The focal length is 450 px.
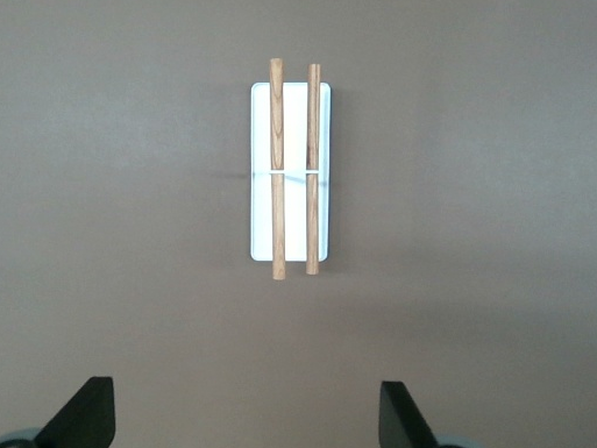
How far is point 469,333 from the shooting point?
65.3 centimetres

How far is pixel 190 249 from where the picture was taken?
0.631m

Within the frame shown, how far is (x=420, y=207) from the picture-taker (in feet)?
2.088

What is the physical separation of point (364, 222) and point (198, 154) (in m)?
0.250

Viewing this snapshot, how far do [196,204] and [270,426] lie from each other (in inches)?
13.56

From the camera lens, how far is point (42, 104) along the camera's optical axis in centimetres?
60.7

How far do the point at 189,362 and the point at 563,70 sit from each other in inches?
25.94

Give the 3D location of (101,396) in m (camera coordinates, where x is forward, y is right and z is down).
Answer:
(0.138, -0.062, 0.055)

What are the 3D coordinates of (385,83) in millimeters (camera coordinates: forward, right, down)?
(621, 117, -190)

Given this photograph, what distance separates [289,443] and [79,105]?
572 millimetres

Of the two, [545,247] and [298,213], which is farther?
[545,247]

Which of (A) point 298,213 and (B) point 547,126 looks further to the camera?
(B) point 547,126

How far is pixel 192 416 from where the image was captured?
652mm

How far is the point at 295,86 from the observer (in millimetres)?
609

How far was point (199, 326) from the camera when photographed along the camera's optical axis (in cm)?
64.1

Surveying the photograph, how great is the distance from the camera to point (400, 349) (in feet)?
2.141

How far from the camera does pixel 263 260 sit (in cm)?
63.2

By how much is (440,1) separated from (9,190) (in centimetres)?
64.6

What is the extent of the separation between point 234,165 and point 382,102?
219 mm

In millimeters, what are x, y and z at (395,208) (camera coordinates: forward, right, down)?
(635, 133, -21)
